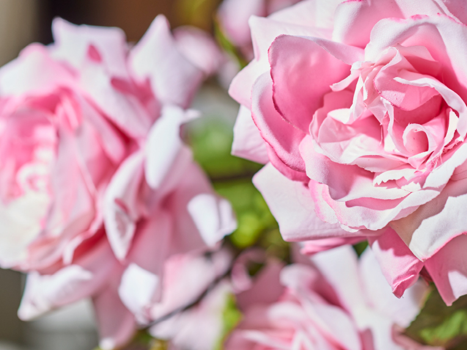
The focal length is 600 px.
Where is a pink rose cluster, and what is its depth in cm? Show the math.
Location: (101, 178)
Opposite edges: (82, 25), (119, 343)
Size in the image = √((119 − 82)² + (343 − 25)²) = 320 px
Actual size ≈ 11.4 cm
Distance = focal length × actual size / size in the image = 600 × 11.4 / 320 = 21.4 cm
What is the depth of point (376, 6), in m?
0.140
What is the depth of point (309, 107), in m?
0.152
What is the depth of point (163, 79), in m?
0.216
